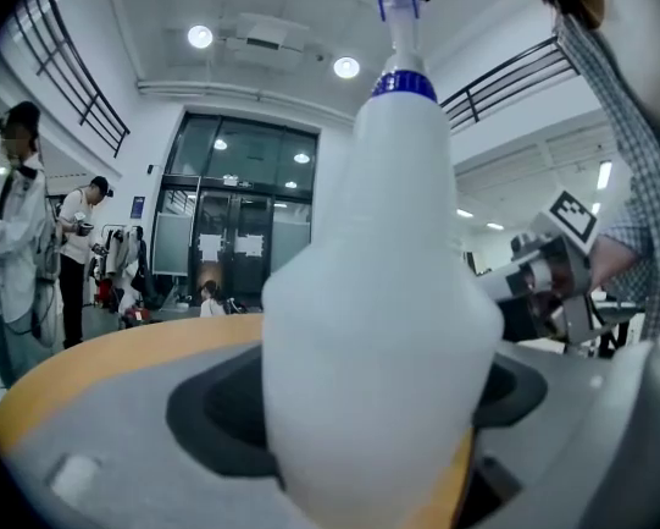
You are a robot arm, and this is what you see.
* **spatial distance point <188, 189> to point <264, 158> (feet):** 5.2
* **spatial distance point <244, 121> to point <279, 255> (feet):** 9.7
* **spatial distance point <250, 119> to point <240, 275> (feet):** 10.4
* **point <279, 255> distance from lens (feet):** 11.7
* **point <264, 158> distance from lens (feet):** 11.0
